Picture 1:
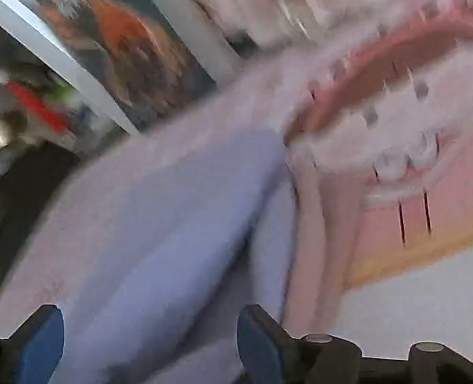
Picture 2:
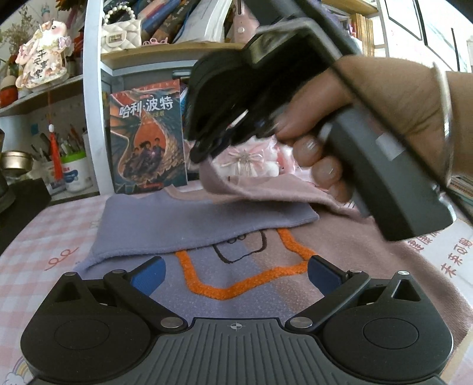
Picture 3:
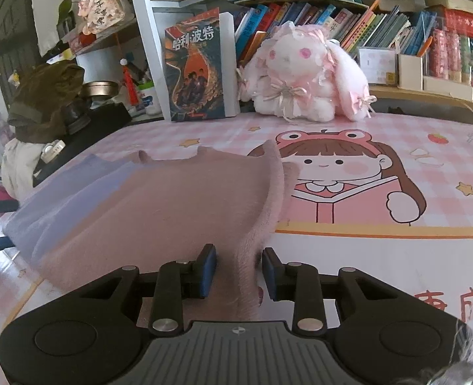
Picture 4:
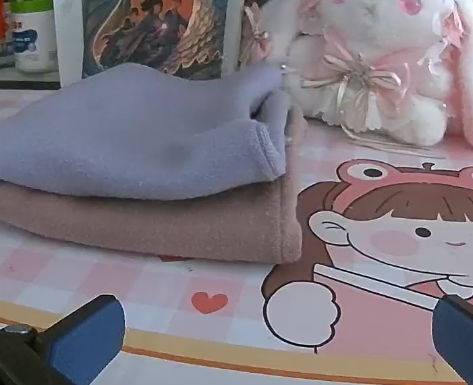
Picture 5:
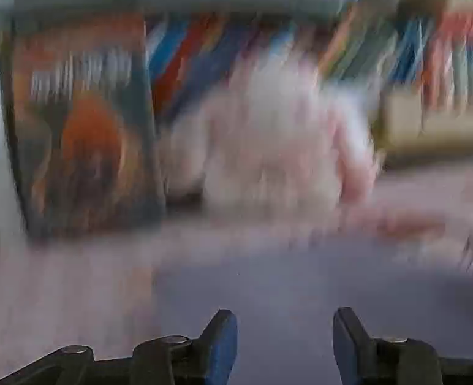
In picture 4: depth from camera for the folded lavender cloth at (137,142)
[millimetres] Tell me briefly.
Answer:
The camera is 262 mm from the folded lavender cloth at (137,142).
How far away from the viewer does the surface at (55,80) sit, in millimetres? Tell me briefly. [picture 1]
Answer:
It's roughly 860 mm from the lens.
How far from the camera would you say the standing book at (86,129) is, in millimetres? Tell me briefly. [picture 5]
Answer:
Roughly 491 mm from the viewpoint.
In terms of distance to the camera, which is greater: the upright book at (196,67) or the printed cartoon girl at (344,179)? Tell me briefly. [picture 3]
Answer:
Looks like the upright book.
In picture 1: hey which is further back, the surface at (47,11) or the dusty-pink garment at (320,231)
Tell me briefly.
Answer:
I'd go with the surface at (47,11).
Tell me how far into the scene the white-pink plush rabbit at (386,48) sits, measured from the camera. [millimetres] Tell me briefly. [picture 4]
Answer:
It's roughly 378 mm from the lens.
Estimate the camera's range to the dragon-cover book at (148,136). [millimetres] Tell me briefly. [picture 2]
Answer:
Roughly 416 mm from the viewpoint.
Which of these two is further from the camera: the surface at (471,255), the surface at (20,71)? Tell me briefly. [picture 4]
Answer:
The surface at (20,71) sits farther back.
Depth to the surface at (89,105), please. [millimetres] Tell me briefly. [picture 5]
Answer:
About 490 mm from the camera.
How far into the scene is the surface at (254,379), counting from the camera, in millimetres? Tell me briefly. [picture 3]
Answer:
Roughly 39 mm.
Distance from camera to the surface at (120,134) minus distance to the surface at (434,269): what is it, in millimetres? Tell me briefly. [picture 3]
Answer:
By about 460 mm.
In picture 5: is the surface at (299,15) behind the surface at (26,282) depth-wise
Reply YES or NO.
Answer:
YES
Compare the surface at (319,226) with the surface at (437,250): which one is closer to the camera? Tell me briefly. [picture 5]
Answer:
The closer one is the surface at (437,250).
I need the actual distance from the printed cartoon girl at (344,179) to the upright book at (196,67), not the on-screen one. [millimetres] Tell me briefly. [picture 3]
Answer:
roughly 380 mm
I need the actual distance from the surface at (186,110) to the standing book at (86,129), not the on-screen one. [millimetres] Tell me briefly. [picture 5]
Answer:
roughly 156 mm
